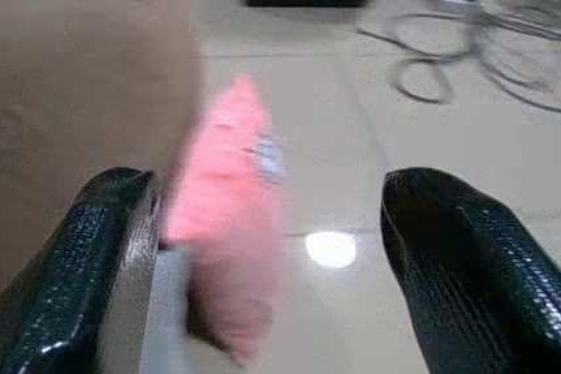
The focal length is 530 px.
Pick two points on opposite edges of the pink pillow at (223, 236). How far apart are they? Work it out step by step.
Real size: about 35.9 cm
Opposite edges: (221, 96), (225, 347)
Apparent size = sqrt((225 - 221)^2 + (347 - 96)^2) = 251 px
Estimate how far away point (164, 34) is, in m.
0.796
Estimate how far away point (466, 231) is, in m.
0.071
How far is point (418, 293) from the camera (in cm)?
8.7
